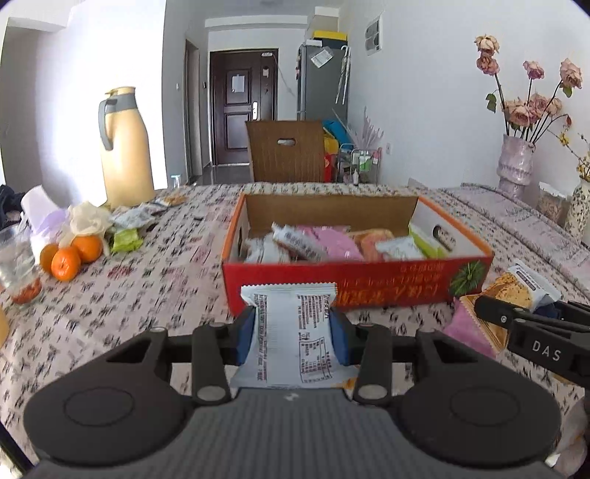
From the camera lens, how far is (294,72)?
4.049 meters

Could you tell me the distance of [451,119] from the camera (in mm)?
1145

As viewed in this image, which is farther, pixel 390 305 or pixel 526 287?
pixel 390 305

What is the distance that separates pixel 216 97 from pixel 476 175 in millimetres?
4404

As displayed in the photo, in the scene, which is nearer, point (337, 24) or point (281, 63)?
point (337, 24)

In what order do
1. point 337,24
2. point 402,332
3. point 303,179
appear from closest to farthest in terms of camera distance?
point 402,332 → point 303,179 → point 337,24

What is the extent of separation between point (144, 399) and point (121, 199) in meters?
0.679

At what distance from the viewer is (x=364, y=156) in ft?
6.564

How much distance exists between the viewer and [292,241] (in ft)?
1.023

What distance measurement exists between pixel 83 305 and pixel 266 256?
0.837 feet

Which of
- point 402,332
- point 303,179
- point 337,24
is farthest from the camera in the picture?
point 337,24

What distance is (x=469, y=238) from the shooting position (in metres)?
0.332

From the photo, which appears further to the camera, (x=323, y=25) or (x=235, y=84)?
(x=235, y=84)

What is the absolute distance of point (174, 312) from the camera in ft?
0.955

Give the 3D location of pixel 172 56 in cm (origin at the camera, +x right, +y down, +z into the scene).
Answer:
(-131.9, -205.9, 227.5)

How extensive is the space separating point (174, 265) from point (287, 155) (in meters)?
1.009

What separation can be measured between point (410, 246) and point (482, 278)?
111 mm

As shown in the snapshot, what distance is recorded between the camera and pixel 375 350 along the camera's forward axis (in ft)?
0.261

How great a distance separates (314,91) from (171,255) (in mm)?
2984

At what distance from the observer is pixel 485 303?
17.0 cm

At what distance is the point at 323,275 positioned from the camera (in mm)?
267

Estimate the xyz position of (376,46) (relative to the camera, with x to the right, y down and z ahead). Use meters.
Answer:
(0.719, -1.710, 1.837)

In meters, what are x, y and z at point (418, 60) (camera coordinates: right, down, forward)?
(0.788, -1.161, 1.315)
